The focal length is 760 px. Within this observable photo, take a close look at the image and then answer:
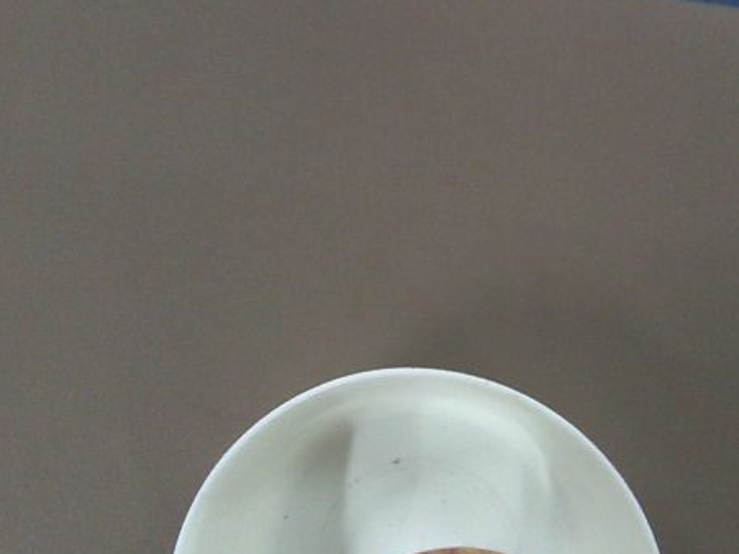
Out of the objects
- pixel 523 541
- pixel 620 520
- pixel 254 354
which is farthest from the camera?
pixel 254 354

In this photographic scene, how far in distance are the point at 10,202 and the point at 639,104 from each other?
20.2cm

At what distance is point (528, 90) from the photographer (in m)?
0.238

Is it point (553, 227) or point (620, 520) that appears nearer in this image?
point (620, 520)

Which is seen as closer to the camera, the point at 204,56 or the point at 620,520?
the point at 620,520

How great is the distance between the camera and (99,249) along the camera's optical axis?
0.811ft

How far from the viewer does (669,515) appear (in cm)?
22.6

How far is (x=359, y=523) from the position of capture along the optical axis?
0.744 ft

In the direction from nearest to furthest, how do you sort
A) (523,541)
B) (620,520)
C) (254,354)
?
1. (620,520)
2. (523,541)
3. (254,354)

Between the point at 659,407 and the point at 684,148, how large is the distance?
0.265 ft

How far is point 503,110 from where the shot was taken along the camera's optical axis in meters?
0.239

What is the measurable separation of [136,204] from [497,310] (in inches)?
4.69

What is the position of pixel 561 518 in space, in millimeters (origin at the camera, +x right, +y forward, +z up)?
(54, 212, -69)

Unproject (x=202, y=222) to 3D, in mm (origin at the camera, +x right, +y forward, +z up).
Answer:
(-53, 245, 17)

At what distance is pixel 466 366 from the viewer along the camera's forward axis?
23.5 cm

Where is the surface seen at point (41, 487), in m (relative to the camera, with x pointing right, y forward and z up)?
(-0.103, 0.244, -0.066)

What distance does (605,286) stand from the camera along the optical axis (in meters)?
0.232

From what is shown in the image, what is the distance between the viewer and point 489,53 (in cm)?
24.0

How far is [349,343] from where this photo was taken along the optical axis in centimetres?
23.9

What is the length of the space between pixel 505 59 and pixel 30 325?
0.172 m

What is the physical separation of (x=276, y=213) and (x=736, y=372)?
15.1 cm

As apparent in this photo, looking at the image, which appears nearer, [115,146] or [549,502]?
[549,502]

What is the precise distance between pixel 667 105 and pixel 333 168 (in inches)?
4.20
